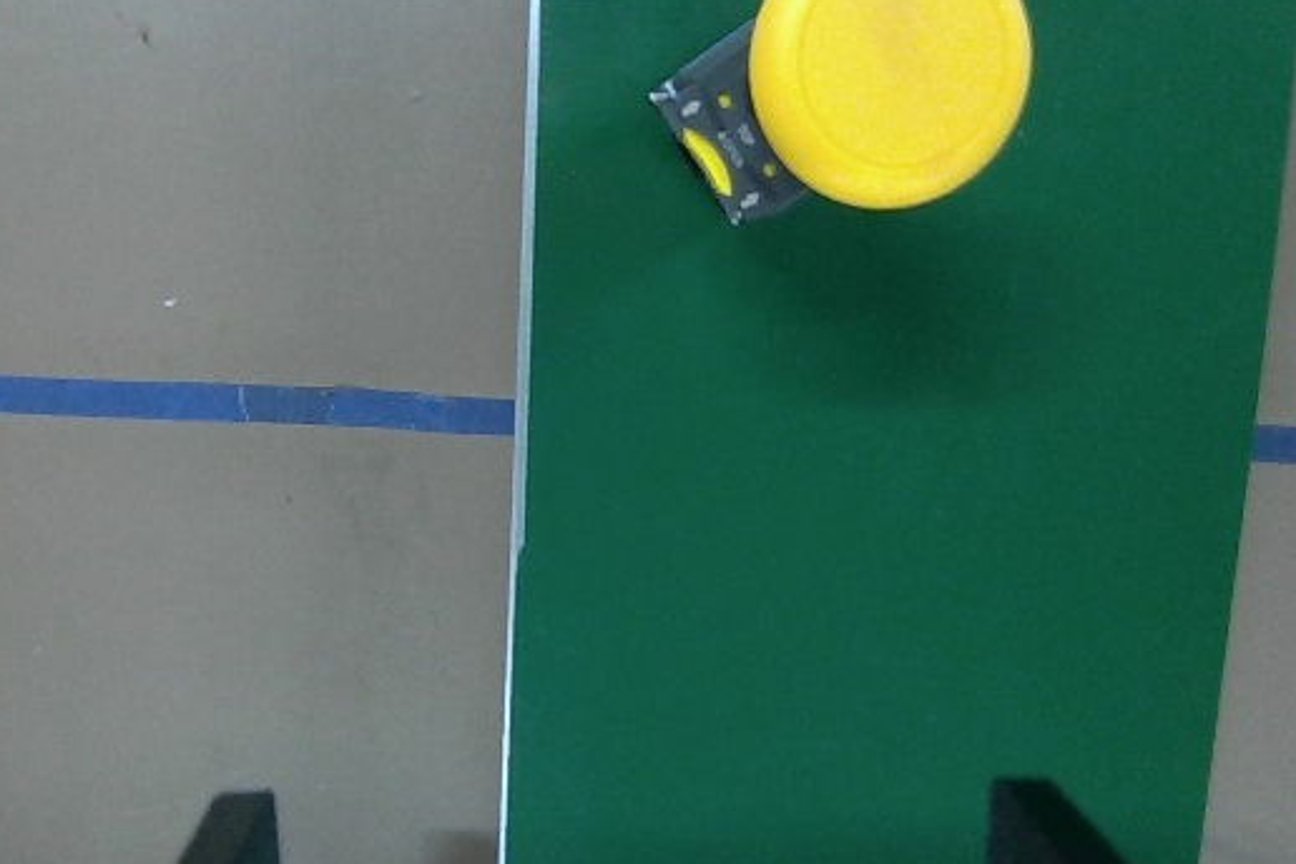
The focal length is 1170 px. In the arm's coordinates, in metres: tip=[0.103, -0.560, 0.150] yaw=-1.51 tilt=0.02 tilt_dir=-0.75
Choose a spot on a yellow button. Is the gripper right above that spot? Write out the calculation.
Yellow button: at (890, 74)
Where the gripper would land: (593, 630)
Offset right in the picture ≈ 0.037 m
Offset up in the picture ≈ 0.100 m
Picture right, in the arm's axes = (cos(yaw), sin(yaw)) = (cos(-1.51), sin(-1.51)) = (0.061, -0.998)
Picture up, in the arm's axes = (-sin(yaw), cos(yaw)) = (0.998, 0.061)
Move = offset right × picture right + offset up × picture up = 0.037 × (0.061, -0.998) + 0.100 × (0.998, 0.061) = (0.102, -0.031) m
New position = tip + move = (0.103, -0.560) + (0.102, -0.031) = (0.205, -0.591) m
Length of the move = √(0.102² + (-0.031)²) = 0.107 m
Lined up (within 0.02 m)? 0.107 ≥ 0.02, so no
